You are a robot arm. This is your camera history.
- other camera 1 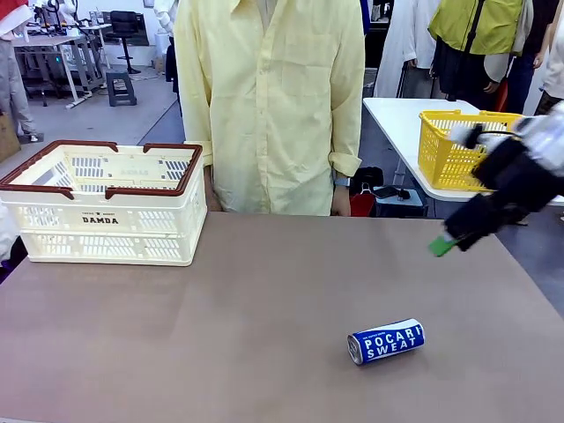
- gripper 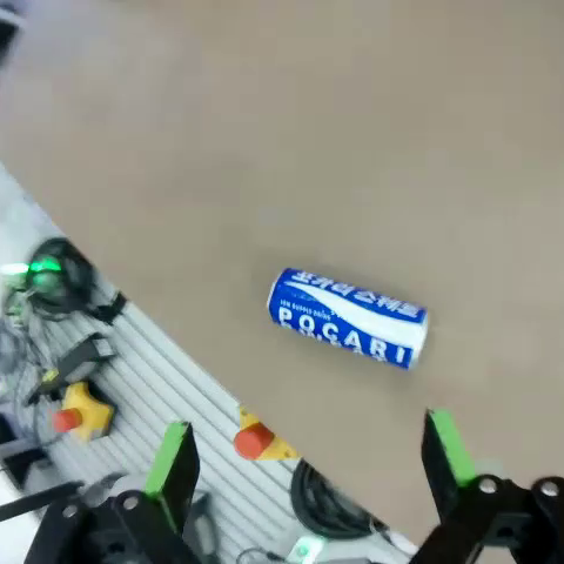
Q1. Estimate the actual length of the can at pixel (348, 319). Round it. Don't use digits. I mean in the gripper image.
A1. fourteen centimetres

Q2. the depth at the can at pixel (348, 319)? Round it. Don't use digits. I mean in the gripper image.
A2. thirty-four centimetres

